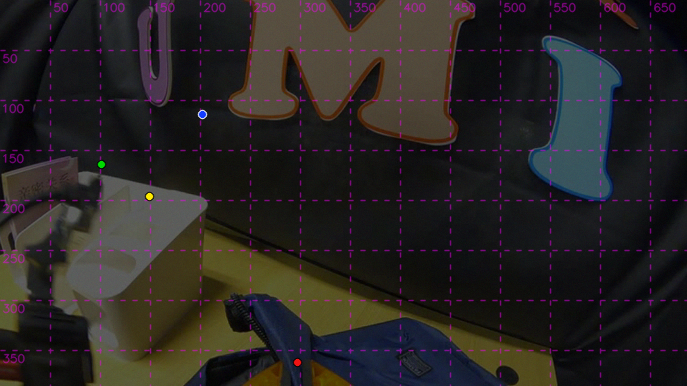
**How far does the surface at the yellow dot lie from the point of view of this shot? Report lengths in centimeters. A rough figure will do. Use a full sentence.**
The distance from the camera to the surface at the yellow dot is 43 centimeters.

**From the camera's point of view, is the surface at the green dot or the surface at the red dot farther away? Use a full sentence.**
Of the surface at the red dot and the surface at the green dot, the more remote from the camera is the surface at the green dot.

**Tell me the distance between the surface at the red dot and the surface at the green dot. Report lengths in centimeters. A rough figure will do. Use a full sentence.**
The 3D distance between the surface at the red dot and the surface at the green dot comes to 84 centimeters.

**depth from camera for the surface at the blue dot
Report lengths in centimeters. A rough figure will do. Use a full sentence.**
The photo places the surface at the blue dot at a depth of 50 centimeters.

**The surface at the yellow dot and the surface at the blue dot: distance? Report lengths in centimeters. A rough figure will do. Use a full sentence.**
The surface at the yellow dot and the surface at the blue dot are 20 centimeters apart.

